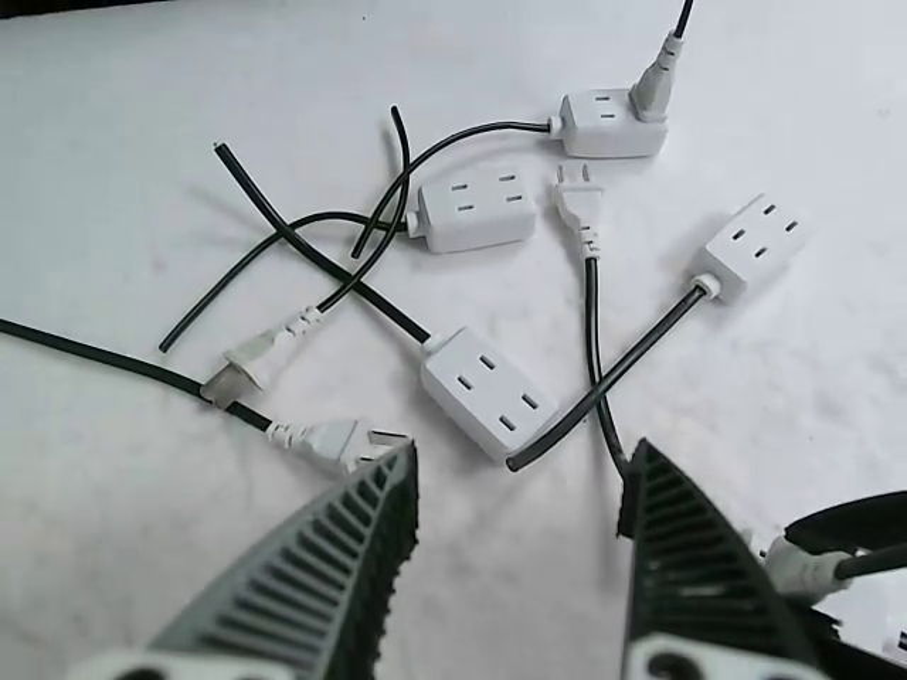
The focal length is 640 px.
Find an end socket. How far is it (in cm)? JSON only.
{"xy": [751, 245], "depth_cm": 24.2}
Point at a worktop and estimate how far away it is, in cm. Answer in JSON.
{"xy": [112, 170], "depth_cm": 26.7}
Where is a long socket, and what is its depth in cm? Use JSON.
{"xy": [474, 208], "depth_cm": 24.6}
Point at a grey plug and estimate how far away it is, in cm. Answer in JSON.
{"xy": [655, 80], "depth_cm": 25.9}
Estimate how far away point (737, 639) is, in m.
0.079
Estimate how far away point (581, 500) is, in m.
0.212
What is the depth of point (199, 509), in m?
0.210
